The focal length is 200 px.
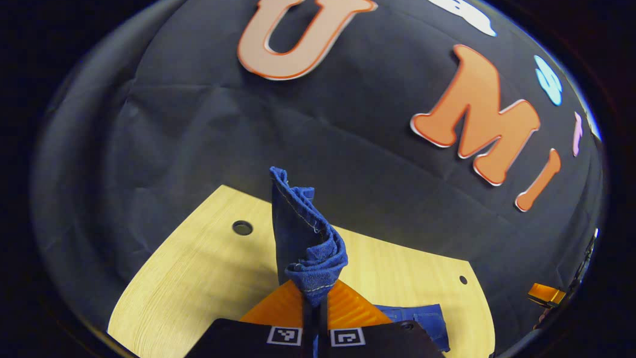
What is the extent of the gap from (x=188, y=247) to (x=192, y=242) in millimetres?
18

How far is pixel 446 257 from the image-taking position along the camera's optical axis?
0.67 m

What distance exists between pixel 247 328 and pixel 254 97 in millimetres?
492

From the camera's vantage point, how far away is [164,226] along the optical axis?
1.744 feet

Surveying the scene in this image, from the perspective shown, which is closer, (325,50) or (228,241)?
(325,50)

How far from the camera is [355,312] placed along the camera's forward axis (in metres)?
0.08

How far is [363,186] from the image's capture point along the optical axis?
51.2 cm

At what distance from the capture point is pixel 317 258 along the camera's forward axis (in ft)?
0.36

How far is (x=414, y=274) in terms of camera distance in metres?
0.53

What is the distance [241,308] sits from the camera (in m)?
0.27

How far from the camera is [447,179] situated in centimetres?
43.4

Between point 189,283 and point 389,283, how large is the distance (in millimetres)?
526

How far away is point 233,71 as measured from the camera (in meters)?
0.38

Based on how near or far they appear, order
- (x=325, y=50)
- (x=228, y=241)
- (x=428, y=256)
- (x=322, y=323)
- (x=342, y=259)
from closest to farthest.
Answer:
(x=322, y=323)
(x=342, y=259)
(x=325, y=50)
(x=228, y=241)
(x=428, y=256)

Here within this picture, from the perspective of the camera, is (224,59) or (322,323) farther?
(224,59)

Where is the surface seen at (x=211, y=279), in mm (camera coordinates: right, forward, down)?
(-220, 300, 226)

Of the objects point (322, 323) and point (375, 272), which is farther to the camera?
point (375, 272)

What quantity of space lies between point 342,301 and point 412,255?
2.266 feet

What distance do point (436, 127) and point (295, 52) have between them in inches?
14.39

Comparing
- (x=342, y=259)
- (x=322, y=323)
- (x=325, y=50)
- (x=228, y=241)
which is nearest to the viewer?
(x=322, y=323)

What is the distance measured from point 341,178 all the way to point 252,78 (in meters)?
0.37

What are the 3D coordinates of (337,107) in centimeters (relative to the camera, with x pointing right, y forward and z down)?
(4.4, 40.6, -18.3)

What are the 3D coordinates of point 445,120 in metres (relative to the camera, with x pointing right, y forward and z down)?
(0.288, 0.352, -0.159)
